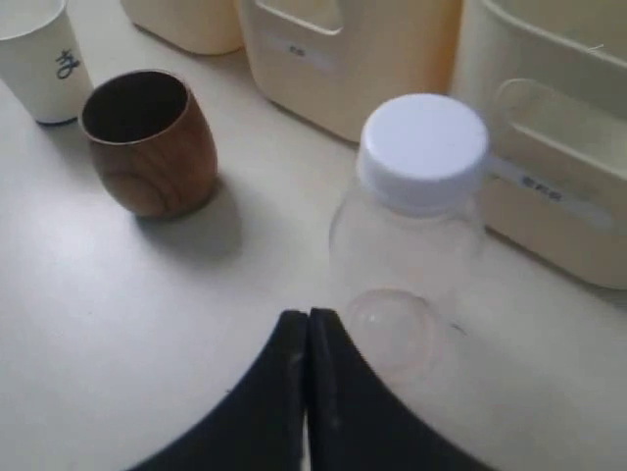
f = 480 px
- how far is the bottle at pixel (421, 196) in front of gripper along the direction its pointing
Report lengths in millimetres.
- Roughly 37 millimetres
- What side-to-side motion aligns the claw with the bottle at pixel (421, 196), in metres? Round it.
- Right 0.03 metres
